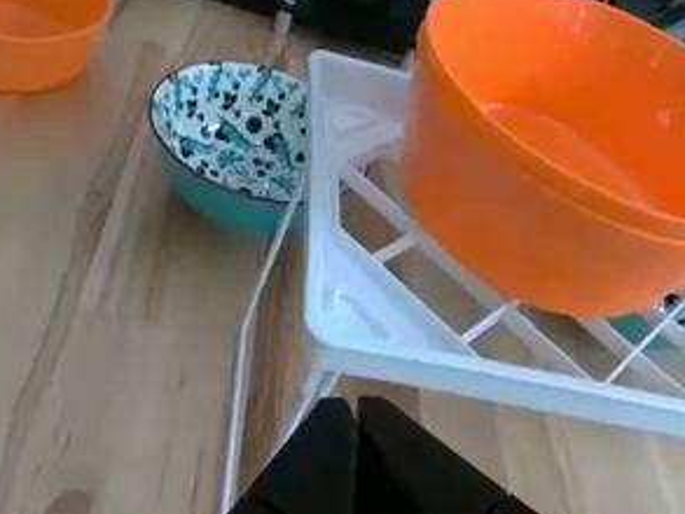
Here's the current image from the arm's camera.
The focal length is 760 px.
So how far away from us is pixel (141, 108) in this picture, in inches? Estimated at 19.1 in.
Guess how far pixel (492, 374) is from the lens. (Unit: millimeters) The depth is 201 mm.
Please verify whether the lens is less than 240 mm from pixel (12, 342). No
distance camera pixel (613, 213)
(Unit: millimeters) It's roughly 193 mm from the lens.
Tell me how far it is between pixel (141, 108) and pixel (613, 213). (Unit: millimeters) 361 mm
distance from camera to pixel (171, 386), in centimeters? The camera is 34.6 cm from pixel (171, 386).
